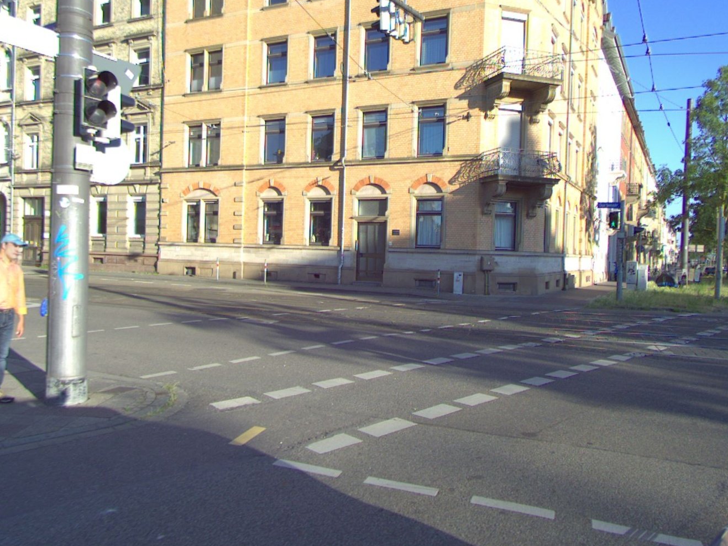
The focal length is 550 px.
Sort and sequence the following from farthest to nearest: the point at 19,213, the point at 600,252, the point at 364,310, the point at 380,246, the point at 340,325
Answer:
the point at 600,252
the point at 19,213
the point at 380,246
the point at 364,310
the point at 340,325

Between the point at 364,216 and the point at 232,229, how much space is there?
6.35 meters

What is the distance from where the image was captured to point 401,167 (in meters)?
22.1

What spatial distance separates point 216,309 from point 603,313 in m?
10.6

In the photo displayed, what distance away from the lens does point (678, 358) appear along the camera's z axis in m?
9.29

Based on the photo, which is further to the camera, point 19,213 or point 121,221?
point 19,213

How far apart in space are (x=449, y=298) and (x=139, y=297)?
10635mm

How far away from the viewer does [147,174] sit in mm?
26365

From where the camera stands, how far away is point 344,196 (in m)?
22.9

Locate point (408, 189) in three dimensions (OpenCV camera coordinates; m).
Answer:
(1.71, -3.20, 22.07)

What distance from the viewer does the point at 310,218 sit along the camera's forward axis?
2369 centimetres

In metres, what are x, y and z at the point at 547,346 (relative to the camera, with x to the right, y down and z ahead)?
(3.12, 1.21, 9.89)

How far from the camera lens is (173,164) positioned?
25.7 meters

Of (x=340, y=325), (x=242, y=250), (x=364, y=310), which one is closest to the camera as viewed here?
(x=340, y=325)

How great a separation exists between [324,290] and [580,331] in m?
11.6

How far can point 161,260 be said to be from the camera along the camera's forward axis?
26.1 m

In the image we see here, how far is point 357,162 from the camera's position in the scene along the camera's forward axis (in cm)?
2264

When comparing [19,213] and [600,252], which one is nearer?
[19,213]

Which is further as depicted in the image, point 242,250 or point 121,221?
point 121,221

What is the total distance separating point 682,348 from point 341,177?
49.9ft

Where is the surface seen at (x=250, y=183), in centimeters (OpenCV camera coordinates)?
(-516, -392, 2446)

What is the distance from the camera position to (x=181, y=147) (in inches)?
1005

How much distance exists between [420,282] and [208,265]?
995cm
